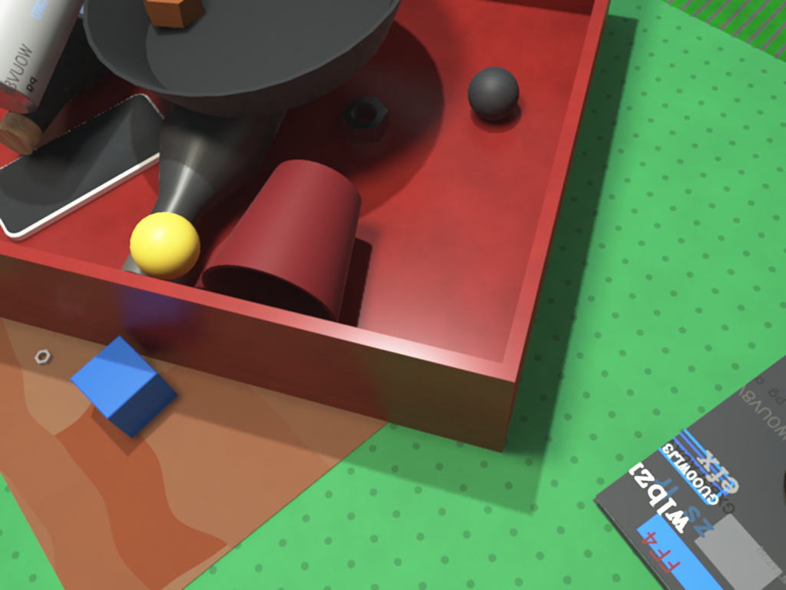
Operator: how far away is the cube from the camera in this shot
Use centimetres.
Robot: 46.4
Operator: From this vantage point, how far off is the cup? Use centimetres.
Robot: 44.9
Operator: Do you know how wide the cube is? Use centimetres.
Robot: 5.4
